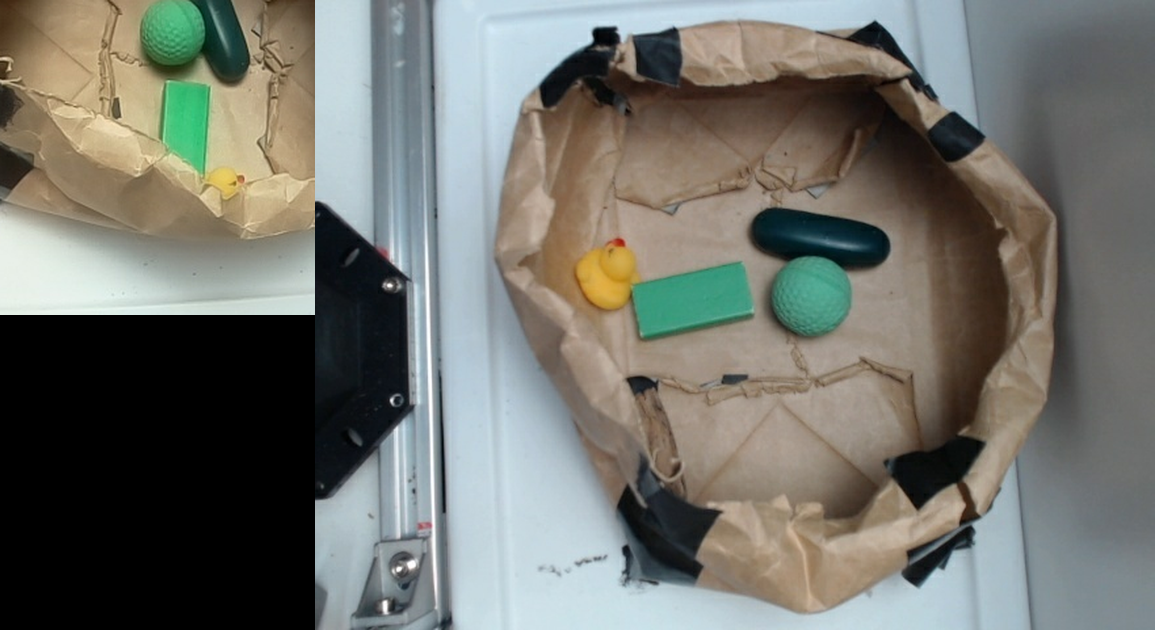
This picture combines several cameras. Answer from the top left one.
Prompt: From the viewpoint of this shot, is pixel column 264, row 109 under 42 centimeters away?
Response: Yes

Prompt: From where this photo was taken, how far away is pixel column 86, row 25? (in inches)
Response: Maybe 12.9 inches.

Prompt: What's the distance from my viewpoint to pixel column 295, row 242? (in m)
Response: Maybe 0.308 meters.

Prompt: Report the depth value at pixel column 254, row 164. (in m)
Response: I'd say 0.308 meters.

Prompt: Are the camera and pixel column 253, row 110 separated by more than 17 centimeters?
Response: Yes

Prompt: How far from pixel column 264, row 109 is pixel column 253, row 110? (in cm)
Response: Roughly 0.8 centimeters in a straight line.

